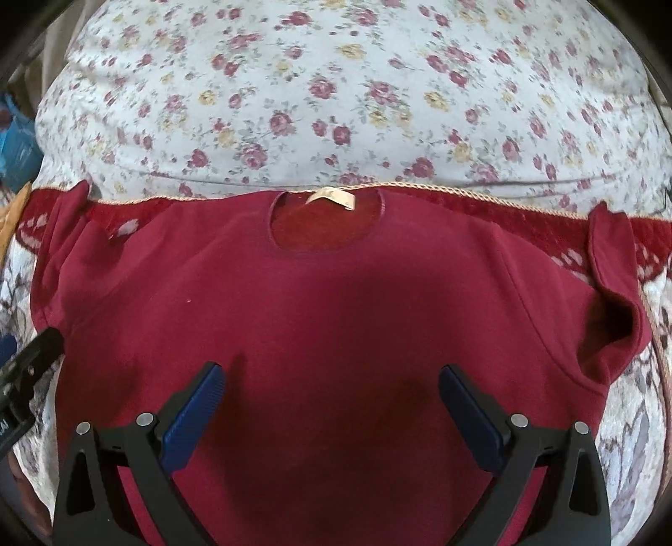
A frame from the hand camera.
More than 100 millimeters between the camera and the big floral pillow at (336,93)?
yes

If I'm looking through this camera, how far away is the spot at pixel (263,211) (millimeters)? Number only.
218

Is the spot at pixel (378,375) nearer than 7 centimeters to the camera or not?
no

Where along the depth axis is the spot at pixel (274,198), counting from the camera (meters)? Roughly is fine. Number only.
0.23

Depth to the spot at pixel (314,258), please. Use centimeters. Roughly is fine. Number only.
18

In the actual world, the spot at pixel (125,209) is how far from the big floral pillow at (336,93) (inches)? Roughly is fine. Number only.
13

